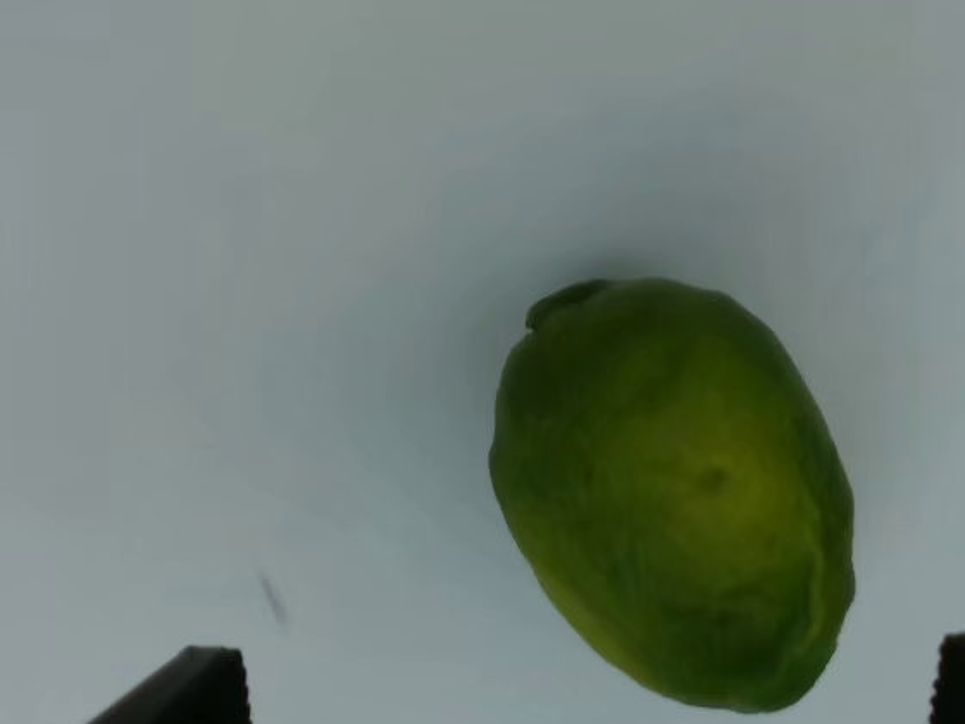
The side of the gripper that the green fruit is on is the right.
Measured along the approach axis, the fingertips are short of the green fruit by 49 mm.
